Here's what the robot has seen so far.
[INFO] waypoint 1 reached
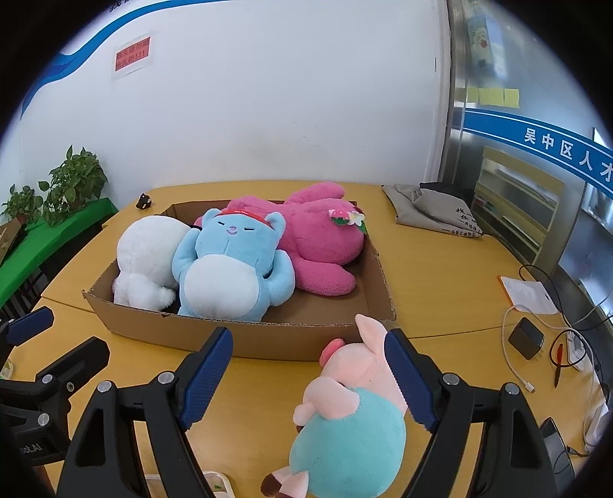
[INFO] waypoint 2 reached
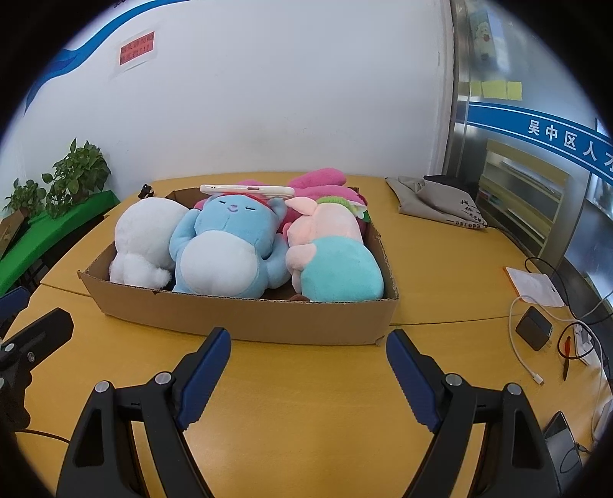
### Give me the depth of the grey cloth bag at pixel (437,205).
0.597 metres

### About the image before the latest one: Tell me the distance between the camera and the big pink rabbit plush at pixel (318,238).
0.378 metres

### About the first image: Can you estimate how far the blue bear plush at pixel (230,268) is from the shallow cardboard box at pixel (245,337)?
0.085 metres

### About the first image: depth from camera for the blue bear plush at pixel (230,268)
0.274 metres

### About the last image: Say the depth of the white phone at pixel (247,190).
0.308 metres

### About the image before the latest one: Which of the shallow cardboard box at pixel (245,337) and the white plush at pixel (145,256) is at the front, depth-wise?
The shallow cardboard box

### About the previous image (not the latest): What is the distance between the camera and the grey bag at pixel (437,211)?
0.626 metres

